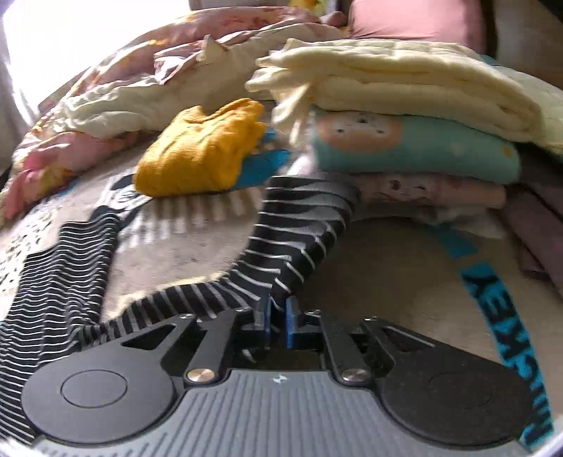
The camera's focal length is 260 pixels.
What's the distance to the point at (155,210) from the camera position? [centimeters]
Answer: The point at (155,210) sits about 33.2 cm away.
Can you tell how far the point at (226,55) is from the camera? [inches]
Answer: Roughly 19.0 in.
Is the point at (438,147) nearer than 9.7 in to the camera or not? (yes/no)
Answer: yes
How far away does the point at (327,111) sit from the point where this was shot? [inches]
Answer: Its depth is about 7.6 in.
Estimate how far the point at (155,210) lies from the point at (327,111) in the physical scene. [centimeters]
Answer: About 26.0 cm, straight-line.
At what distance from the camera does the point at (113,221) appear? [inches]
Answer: Approximately 13.0 in.
